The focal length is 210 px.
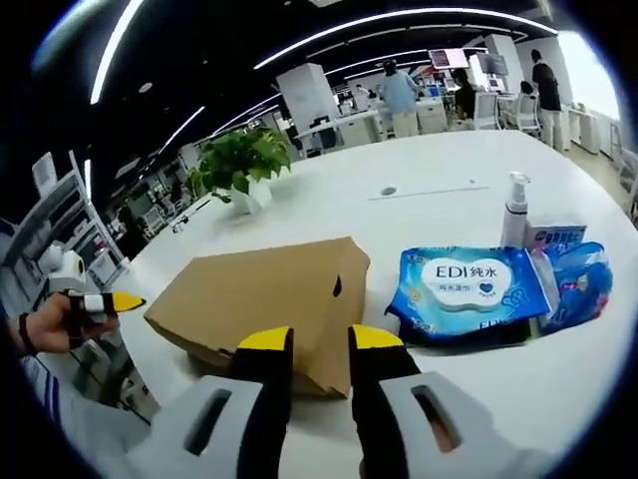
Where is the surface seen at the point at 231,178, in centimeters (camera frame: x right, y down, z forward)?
(-27.3, -17.9, 59.5)

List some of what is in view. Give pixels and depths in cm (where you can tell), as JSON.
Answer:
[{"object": "pump bottle", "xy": [515, 210]}, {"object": "small carton", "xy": [553, 235]}, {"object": "potted plant", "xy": [239, 165], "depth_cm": 58.4}, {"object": "box", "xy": [268, 300], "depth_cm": 18.0}, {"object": "crumpled blue bag", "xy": [582, 280]}]

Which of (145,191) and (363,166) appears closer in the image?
(363,166)

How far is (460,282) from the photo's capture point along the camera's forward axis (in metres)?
0.182

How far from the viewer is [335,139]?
416.8cm

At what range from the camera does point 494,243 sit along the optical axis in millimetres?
235

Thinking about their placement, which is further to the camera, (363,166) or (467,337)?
(363,166)

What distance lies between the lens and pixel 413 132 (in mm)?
2149

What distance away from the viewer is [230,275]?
23.7 cm

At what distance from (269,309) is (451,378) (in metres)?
0.186

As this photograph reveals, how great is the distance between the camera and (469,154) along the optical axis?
517mm

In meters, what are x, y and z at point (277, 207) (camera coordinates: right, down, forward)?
(-0.136, -0.093, 0.665)

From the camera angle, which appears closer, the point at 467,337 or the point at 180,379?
the point at 467,337

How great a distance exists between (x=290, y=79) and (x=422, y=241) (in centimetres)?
536.6

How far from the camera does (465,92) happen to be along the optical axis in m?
1.419

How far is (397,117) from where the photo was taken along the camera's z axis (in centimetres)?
211.0

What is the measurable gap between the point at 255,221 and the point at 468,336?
61.6cm

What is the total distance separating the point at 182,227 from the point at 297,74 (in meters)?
4.746
